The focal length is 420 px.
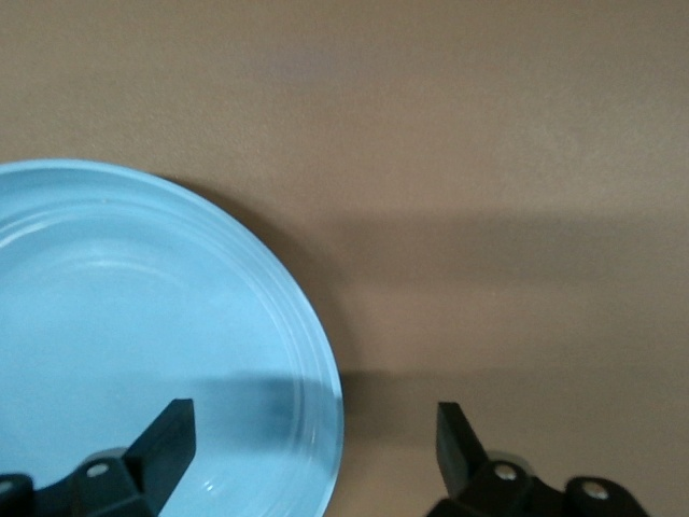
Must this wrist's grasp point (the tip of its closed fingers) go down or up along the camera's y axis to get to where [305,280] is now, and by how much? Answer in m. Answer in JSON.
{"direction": "up", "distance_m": 0.051}

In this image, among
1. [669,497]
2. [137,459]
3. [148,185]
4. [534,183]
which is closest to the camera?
[137,459]

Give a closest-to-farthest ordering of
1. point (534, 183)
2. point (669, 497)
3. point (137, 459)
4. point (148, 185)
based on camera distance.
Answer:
point (137, 459), point (148, 185), point (534, 183), point (669, 497)

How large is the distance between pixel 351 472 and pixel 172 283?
117 millimetres

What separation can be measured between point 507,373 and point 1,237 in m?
0.216

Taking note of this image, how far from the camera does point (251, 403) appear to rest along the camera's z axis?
0.178 meters

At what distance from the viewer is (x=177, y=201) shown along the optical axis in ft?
0.505

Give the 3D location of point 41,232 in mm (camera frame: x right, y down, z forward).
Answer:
(-121, -11, 163)

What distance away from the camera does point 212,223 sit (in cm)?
15.6

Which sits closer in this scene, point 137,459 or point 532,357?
point 137,459

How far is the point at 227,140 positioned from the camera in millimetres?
169

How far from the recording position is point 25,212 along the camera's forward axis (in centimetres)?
15.9

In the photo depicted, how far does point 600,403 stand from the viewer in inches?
7.39

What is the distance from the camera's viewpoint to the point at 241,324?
0.568ft

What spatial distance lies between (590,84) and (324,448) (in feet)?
0.605

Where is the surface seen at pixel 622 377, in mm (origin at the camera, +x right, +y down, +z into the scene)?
(124, 53, 186)

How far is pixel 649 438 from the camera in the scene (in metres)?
0.191

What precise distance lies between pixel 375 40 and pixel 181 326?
14.1 cm

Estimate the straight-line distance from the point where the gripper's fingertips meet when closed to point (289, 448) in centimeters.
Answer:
2.9

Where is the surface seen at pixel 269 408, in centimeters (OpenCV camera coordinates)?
(-3.3, 6.4, 17.8)

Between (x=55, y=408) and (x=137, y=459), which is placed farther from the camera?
(x=55, y=408)

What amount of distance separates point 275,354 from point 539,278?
0.118 meters

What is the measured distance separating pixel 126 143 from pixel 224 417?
12.2cm

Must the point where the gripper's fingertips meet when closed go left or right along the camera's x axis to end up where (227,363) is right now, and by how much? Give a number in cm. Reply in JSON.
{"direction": "left", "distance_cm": 4.0}

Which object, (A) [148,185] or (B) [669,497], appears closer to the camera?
(A) [148,185]

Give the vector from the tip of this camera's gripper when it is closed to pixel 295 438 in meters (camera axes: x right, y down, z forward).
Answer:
(-0.011, 0.017, 0.014)

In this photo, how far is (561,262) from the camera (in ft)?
0.584
